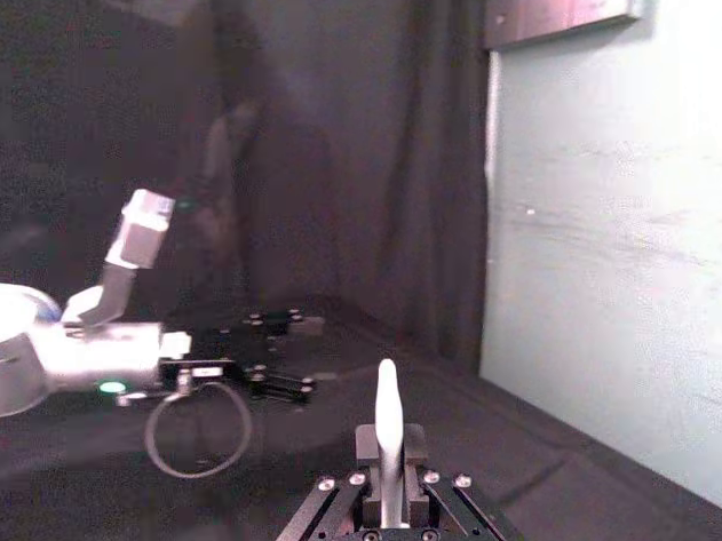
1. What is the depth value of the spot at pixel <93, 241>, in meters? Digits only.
0.745
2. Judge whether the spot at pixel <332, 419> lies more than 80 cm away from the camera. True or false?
false
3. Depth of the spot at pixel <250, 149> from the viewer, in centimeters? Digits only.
79.9
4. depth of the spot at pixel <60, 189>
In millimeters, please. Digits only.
703
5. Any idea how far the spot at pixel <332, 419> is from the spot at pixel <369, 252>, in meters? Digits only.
0.471
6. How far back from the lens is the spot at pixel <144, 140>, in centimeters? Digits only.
72.8
